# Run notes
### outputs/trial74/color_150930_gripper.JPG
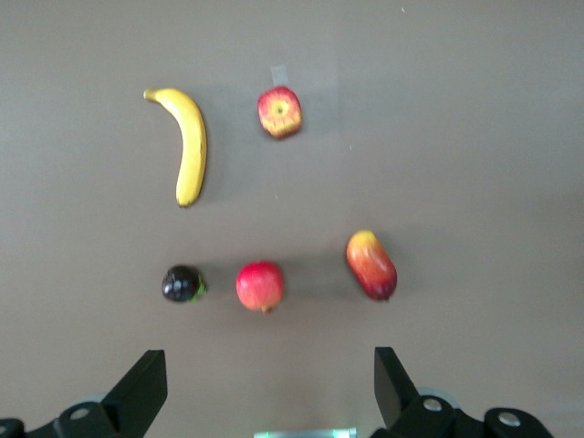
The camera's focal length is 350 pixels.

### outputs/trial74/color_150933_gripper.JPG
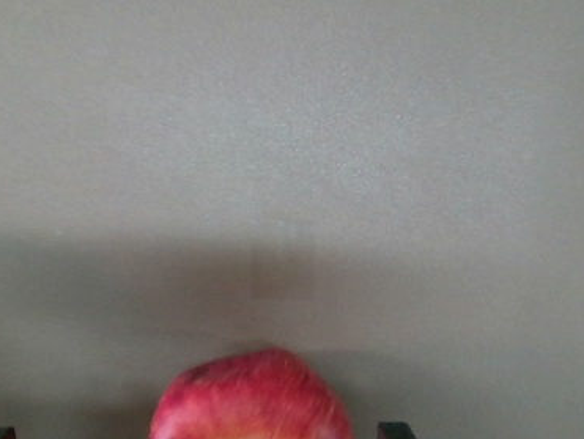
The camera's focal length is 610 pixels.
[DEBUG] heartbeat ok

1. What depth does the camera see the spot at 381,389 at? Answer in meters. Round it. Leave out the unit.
0.24
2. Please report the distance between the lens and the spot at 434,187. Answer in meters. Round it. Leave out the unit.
0.24
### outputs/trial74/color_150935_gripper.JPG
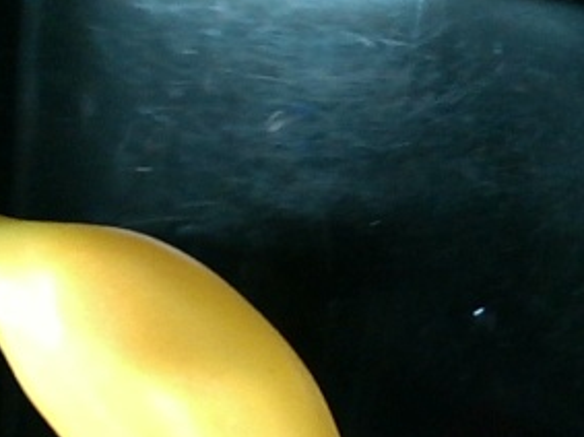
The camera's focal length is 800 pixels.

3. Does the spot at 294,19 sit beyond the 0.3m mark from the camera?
No.
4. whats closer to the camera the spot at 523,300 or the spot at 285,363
spot at 285,363
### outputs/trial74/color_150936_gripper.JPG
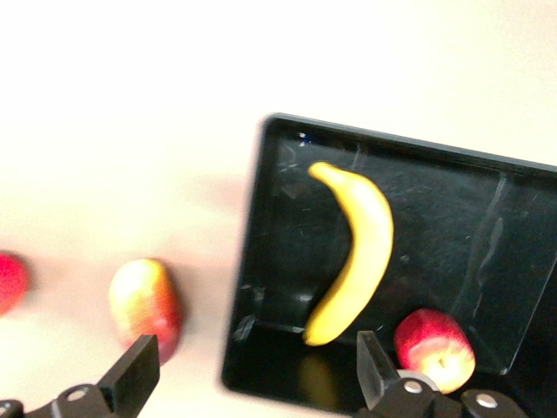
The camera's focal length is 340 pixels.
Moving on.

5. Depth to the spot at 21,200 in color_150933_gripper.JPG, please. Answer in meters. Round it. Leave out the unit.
0.23
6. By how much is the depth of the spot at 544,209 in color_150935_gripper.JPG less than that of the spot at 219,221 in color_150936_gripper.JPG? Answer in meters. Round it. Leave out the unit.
0.12
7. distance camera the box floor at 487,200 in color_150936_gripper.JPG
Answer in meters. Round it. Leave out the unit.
0.34
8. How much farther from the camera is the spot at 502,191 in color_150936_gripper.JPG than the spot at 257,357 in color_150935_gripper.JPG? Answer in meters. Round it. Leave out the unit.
0.22
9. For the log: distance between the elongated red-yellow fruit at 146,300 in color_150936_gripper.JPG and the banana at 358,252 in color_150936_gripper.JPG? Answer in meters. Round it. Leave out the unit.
0.23
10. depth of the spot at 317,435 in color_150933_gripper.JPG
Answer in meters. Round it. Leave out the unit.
0.19
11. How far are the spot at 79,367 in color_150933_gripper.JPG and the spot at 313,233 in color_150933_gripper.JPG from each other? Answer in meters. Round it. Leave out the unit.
0.10
